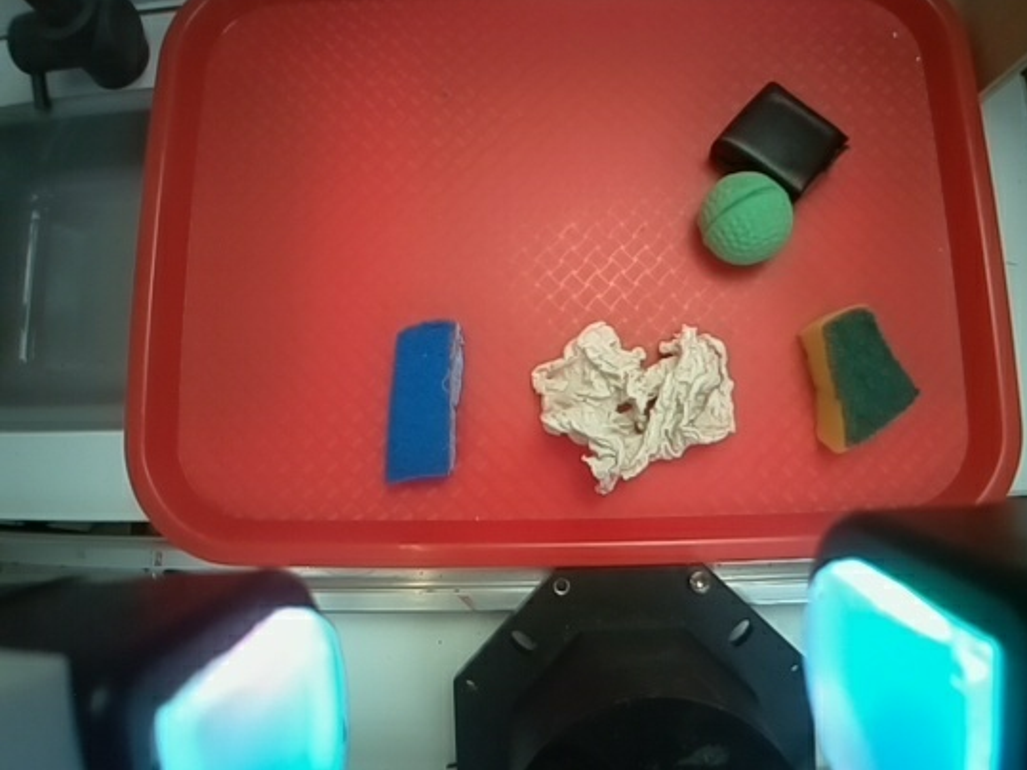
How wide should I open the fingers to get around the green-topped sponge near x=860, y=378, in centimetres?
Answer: 3.9 cm
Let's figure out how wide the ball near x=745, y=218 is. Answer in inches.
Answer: 1.6 in
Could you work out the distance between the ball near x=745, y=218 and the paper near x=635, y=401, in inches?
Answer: 3.6 in
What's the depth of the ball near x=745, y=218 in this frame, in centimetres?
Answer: 27.1 cm
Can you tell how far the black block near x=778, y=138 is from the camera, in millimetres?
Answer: 288 mm
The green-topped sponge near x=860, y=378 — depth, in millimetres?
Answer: 270 mm
